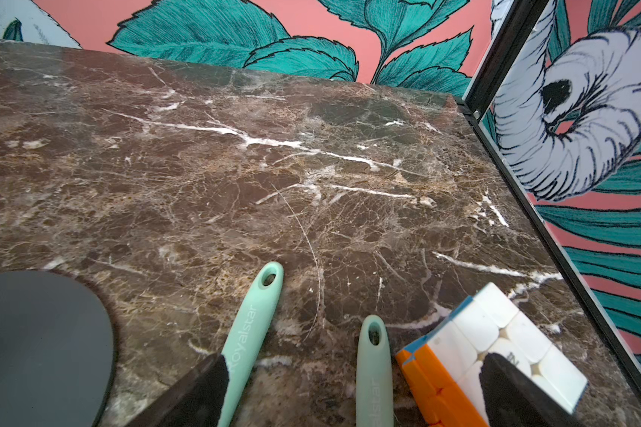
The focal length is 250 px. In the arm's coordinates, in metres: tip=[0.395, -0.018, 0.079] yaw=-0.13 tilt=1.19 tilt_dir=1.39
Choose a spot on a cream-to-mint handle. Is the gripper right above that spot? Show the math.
Cream-to-mint handle: at (256, 310)
Where the gripper would land: (337, 396)
Offset right in the image ~ -0.053 m
Offset up in the image ~ 0.037 m
Image right, in the arm's axes = (cos(yaw), sin(yaw)) = (cos(-0.13), sin(-0.13)) = (0.992, -0.130)
Image up, in the arm's axes = (-sin(yaw), cos(yaw)) = (0.130, 0.992)
Move = offset right * image right + offset up * image up = -0.053 * (0.992, -0.130) + 0.037 * (0.130, 0.992) = (-0.048, 0.044) m
New position = tip + move = (0.395, -0.018) + (-0.048, 0.044) = (0.347, 0.026) m
Length of the move = sqrt((-0.048)**2 + 0.044**2) = 0.065 m
Lined up (within 0.02 m)? 0.065 >= 0.02, so no
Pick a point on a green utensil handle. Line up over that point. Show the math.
Green utensil handle: at (374, 374)
Where the gripper would land: (337, 396)
Offset right in the image ~ 0.019 m
Offset up in the image ~ 0.009 m
Image right, in the arm's axes = (cos(yaw), sin(yaw)) = (cos(-0.13), sin(-0.13)) = (0.992, -0.130)
Image up, in the arm's axes = (-sin(yaw), cos(yaw)) = (0.130, 0.992)
Move = offset right * image right + offset up * image up = 0.019 * (0.992, -0.130) + 0.009 * (0.130, 0.992) = (0.020, 0.006) m
New position = tip + move = (0.395, -0.018) + (0.020, 0.006) = (0.415, -0.012) m
Length of the move = sqrt(0.020**2 + 0.006**2) = 0.021 m
Lined up to begin with (within 0.02 m)? 0.021 >= 0.02, so no
